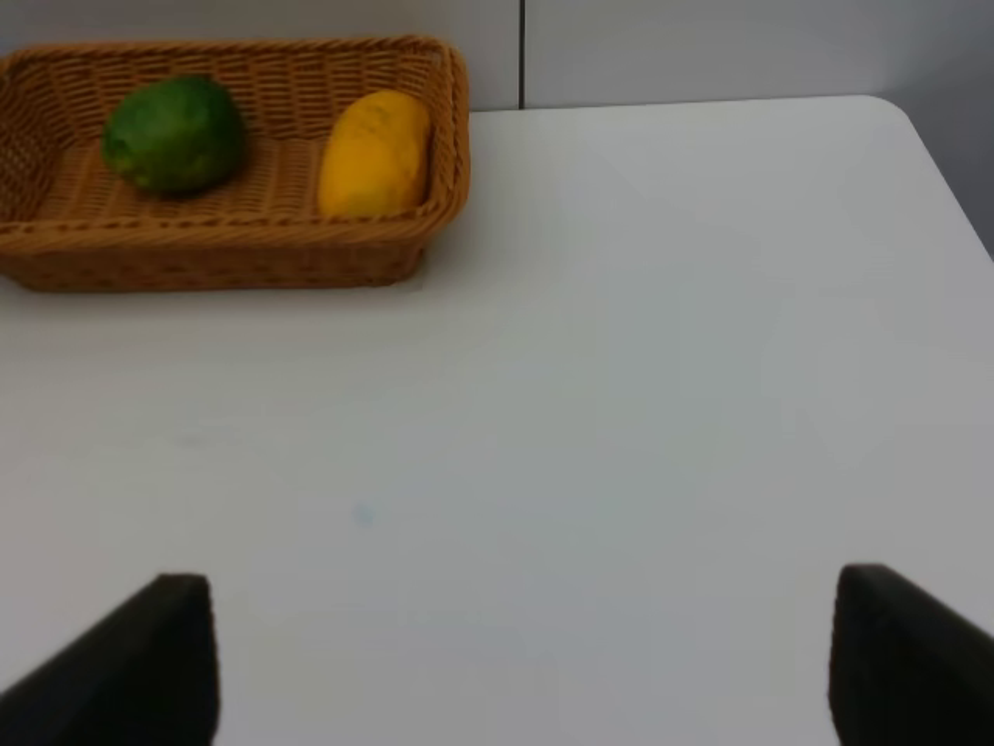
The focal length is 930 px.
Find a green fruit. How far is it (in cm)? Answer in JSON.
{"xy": [174, 135], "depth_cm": 54.5}
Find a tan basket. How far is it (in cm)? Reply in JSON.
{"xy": [78, 229], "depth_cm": 48.3}
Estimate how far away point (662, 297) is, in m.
0.526
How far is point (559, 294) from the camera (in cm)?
53.0
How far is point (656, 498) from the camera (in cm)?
43.2
